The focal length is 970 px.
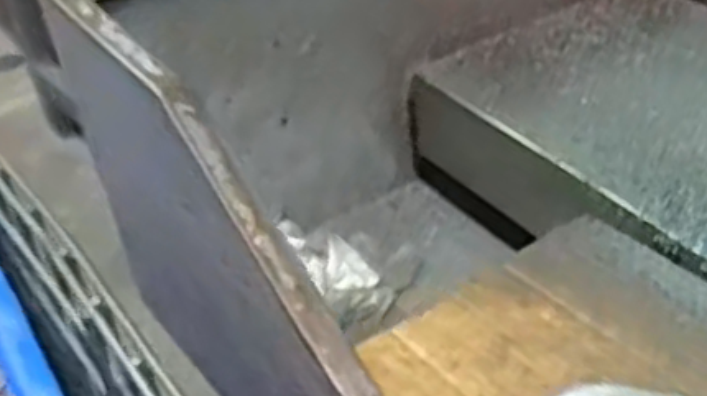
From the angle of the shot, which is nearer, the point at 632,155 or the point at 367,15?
the point at 632,155

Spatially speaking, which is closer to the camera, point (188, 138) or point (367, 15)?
point (188, 138)

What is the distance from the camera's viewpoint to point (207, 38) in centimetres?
68.4

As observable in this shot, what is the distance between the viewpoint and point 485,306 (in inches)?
20.55

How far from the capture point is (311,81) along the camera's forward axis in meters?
0.739

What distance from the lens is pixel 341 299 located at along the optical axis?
67.2cm

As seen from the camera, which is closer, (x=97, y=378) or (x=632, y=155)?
(x=97, y=378)

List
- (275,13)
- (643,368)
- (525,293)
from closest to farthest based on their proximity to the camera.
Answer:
(643,368), (525,293), (275,13)

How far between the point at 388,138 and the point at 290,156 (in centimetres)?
10.5

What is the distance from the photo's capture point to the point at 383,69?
774mm

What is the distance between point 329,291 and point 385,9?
222 millimetres

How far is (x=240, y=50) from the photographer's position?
70.1 cm

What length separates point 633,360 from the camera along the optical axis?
1.552 feet

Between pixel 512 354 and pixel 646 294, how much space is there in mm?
84

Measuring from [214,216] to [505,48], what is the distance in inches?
14.23

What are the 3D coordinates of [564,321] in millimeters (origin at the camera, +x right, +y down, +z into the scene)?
(112, 65, 504)

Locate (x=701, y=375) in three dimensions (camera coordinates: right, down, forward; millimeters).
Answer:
(171, 87, 454)

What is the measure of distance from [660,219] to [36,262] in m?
0.355

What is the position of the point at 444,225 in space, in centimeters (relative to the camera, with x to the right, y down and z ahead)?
(7.6, 2.3, 79.9)

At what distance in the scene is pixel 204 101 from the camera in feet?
2.304

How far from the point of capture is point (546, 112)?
69.4cm

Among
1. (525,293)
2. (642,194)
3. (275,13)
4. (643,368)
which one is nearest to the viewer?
(643,368)

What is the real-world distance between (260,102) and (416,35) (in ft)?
0.455
